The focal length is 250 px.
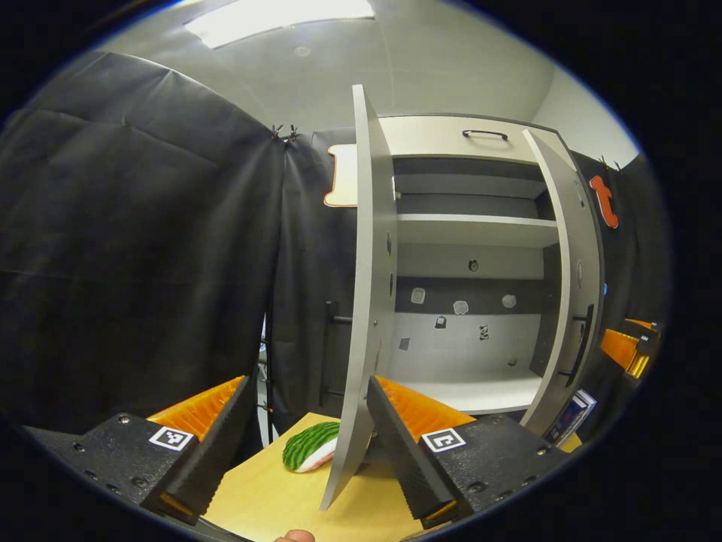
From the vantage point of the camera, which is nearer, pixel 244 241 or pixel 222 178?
pixel 222 178

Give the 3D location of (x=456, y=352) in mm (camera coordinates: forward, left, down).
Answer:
(652, -299, 272)

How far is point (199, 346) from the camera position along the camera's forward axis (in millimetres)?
433

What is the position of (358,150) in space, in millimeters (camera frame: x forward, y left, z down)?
(211, -3, -135)

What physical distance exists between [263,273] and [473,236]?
597 mm

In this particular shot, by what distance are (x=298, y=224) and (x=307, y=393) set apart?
0.697 m

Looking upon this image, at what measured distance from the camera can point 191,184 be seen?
0.420 metres

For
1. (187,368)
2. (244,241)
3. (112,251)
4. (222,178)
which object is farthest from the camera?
(244,241)

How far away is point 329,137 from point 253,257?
0.597 m

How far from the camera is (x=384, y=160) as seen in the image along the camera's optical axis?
1.024ft

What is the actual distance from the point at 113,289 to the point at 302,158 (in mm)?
795

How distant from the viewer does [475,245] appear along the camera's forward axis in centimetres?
66.4

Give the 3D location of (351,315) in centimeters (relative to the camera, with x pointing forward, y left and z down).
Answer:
(74.8, 2.7, 16.0)

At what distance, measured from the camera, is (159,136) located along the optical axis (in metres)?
0.309

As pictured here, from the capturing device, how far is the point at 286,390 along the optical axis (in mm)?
737

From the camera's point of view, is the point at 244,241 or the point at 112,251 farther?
the point at 244,241

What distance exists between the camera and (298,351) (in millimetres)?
749

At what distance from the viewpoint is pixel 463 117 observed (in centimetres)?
40.9

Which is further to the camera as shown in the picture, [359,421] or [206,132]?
[206,132]

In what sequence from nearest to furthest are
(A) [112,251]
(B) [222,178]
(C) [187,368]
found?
(A) [112,251] < (C) [187,368] < (B) [222,178]

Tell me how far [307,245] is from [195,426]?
730 millimetres

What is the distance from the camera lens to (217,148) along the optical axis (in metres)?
0.482

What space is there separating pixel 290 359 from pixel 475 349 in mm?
599
